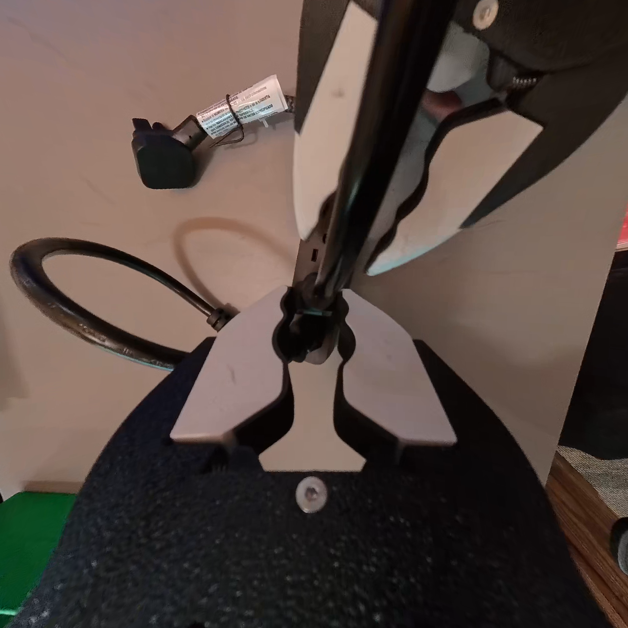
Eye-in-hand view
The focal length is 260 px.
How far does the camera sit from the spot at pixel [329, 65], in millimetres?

around 90 millimetres

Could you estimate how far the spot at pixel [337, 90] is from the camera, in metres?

around 0.094 metres

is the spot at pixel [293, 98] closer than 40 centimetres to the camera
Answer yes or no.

yes

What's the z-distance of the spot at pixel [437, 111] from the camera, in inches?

around 6.6 inches

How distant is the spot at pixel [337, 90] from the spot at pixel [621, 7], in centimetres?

around 7.3 centimetres

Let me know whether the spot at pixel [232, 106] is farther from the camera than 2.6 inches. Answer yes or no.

yes

